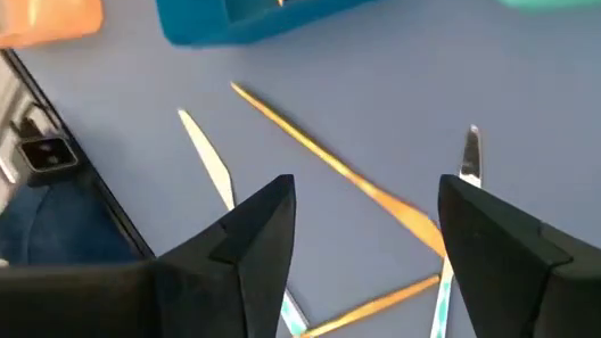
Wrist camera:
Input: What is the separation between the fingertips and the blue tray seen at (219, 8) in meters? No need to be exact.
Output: The gap is 0.26m.
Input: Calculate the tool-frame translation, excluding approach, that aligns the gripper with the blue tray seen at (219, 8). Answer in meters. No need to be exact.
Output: Move 0.11m left and 0.04m up.
